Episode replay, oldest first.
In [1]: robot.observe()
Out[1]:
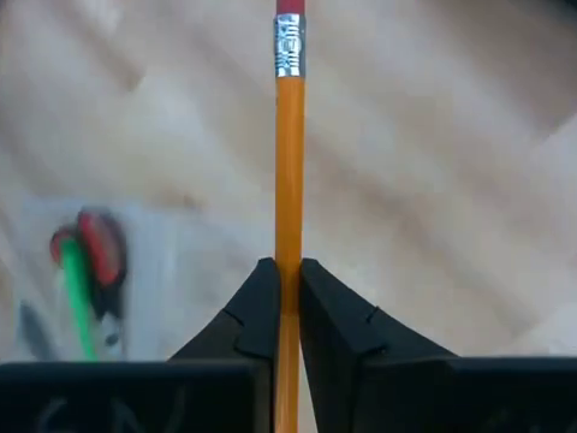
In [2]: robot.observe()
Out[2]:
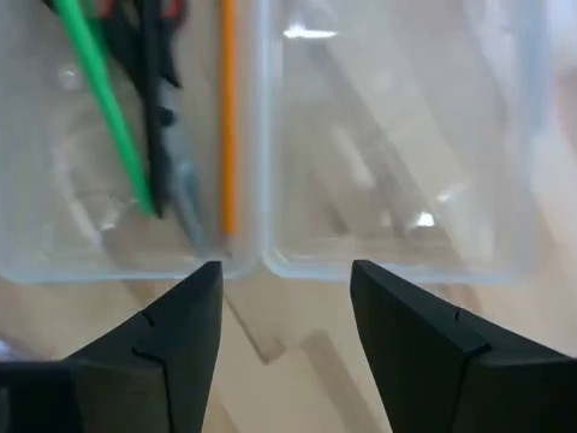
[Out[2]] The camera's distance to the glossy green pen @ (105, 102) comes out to 195 mm.
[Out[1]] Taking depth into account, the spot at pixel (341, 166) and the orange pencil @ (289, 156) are 162 mm apart.
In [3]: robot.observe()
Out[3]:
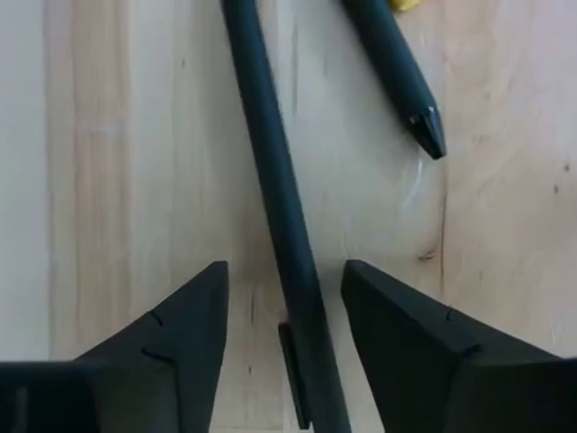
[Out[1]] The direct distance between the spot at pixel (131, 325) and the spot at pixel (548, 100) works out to 332 mm.
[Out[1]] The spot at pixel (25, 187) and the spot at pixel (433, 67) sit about 372 mm from each other.
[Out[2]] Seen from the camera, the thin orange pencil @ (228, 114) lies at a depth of 224 mm.
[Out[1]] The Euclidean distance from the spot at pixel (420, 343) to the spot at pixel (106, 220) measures 322 mm.
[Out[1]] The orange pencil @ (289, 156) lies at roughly 98 mm from the camera.
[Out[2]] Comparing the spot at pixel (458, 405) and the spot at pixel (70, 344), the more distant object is the spot at pixel (70, 344).
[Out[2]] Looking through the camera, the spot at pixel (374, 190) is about 254 mm away.
